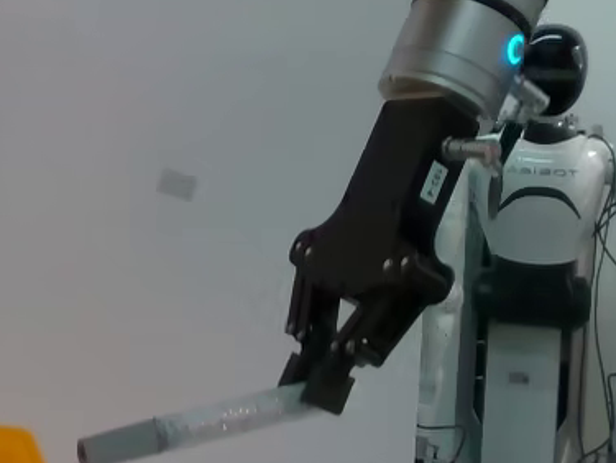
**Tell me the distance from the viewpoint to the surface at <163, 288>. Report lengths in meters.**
0.783 m

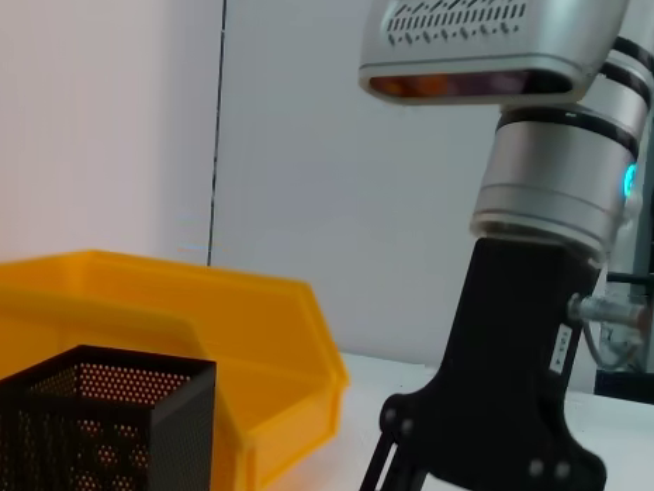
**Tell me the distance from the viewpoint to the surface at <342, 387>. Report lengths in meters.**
0.550 m

